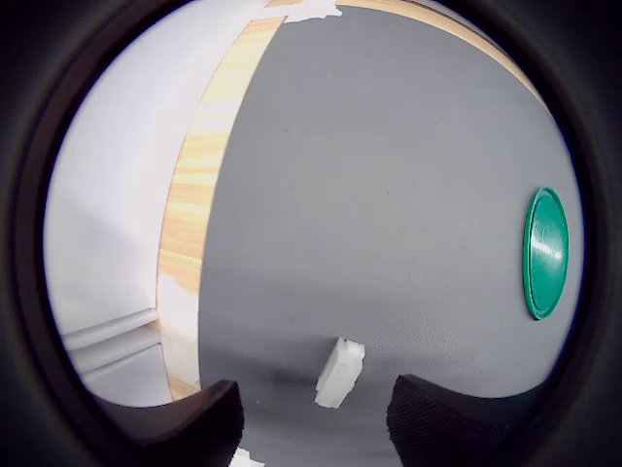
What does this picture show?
A fisheye view past two dark gripper fingers shows a grey surface with a small white object and a round green item on it, with a strip of light wood and a white area to the left.
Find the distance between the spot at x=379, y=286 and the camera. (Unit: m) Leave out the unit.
0.112
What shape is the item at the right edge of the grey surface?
Round, looking like an oval here.
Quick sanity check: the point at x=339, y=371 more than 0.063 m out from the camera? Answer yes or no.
yes
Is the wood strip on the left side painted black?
No, it's a light wood colour.
